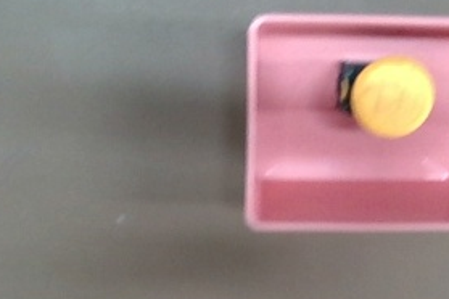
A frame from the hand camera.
how wide would u say the yellow button at (393, 90) is
A: 6.7 cm
B: 2.4 cm
C: 4.0 cm
Answer: C
what is distance of the yellow button at (393, 90) to the camera
A: 44.8 cm
B: 19.9 cm
C: 29.9 cm
D: 67.2 cm
Answer: C
